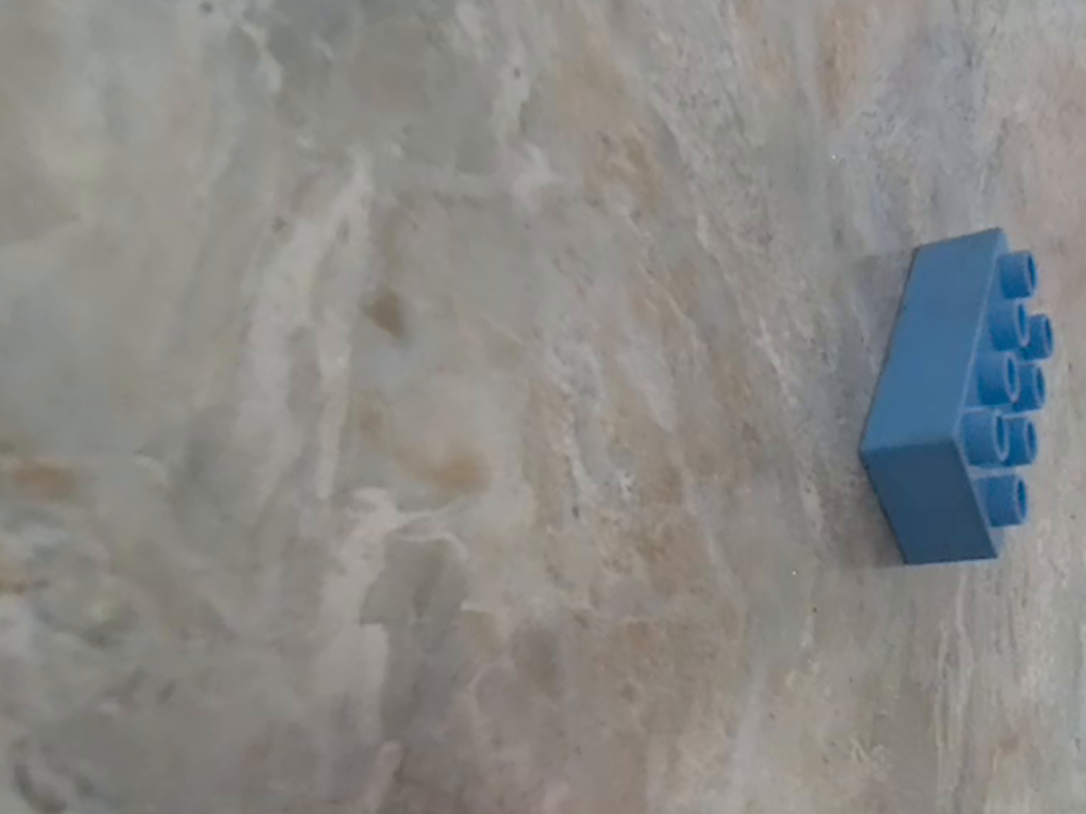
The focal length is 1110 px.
Prompt: How long is the blue brick @ 950,444, as best you can tell?
Response: 6.9 centimetres

Prompt: Where along the depth axis is the blue brick @ 950,444, counting from the camera?
Response: 20.4 centimetres

